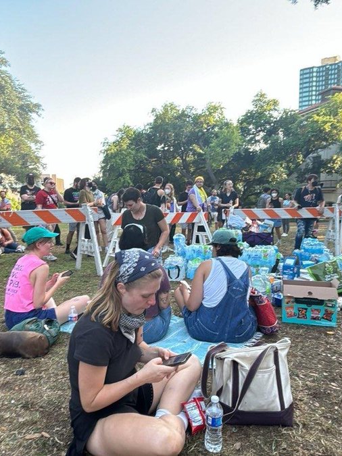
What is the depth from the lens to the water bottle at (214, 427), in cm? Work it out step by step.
Edge pixels: (214, 395), (213, 453)
Real size across the view ≈ 37.8 cm
Apparent size = √((214 - 213)² + (453 - 395)²) = 58 px
Focal length ≈ 340 px
Depth = focal length × real size / apparent size = 340 × 37.8 / 58 = 221.6 cm
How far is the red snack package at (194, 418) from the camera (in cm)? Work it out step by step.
Edge pixels: (191, 398), (200, 431)
Real size across the view ≈ 24.2 cm
Apparent size = √((200 - 191)² + (431 - 398)²) = 34 px
Depth = focal length × real size / apparent size = 340 × 24.2 / 34 = 242.0 cm
